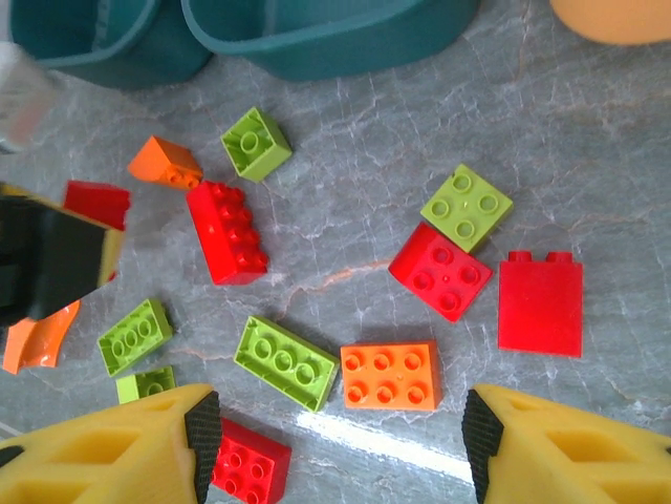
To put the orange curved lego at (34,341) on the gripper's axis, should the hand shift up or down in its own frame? In gripper coordinates, the vertical direction toward the orange curved lego at (34,341) is down.
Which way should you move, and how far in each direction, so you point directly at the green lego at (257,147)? The planar move that aligns the end effector with the green lego at (257,147) is 2.0 in left and 0.7 in up.
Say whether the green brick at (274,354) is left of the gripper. Yep
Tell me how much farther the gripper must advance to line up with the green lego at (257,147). The gripper's remaining advance to be level with the green lego at (257,147) is 7.2 in.
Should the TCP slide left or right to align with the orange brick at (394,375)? The orange brick at (394,375) lies to the gripper's right.
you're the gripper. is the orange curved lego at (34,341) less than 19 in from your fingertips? Yep
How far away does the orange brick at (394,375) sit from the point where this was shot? In camera coordinates, the orange brick at (394,375) has a depth of 8.1 in.
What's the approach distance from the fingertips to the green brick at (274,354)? The forward distance from the fingertips along the approach axis to the green brick at (274,354) is 5.0 in.
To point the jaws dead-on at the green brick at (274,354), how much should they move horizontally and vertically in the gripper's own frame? Aligning the claw with the green brick at (274,354) in the gripper's own frame takes 1.6 in left and 3.7 in down.
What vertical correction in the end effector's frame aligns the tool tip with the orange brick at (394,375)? The up/down move of the end effector in its own frame that lines it up with the orange brick at (394,375) is 3.0 in down.
